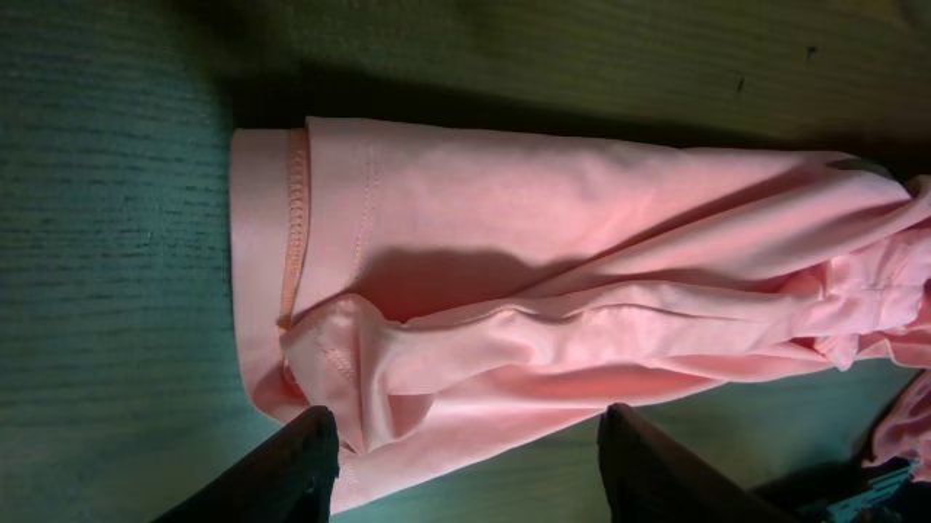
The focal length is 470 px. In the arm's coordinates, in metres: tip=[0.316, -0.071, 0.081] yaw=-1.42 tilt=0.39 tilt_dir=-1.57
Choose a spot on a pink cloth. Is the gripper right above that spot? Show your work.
Pink cloth: pixel (534, 278)
Going straight down, the gripper lands at: (384, 263)
Offset right in the image ≈ 0.059 m
Offset up in the image ≈ -0.021 m
Image right, in the arm's axes = (cos(yaw), sin(yaw)) = (cos(-1.42), sin(-1.42)) = (0.150, -0.989)
Image up, in the arm's axes = (-sin(yaw), cos(yaw)) = (0.989, 0.150)
Move = offset right × image right + offset up × image up = 0.059 × (0.150, -0.989) + (-0.021) × (0.989, 0.150) = (-0.012, -0.062) m
Goal = tip + move = (0.316, -0.071) + (-0.012, -0.062) = (0.304, -0.133) m
Length of the move = √((-0.012)² + (-0.062)²) = 0.063 m
Lined up (within 0.02 m)? 0.063 ≥ 0.02, so no
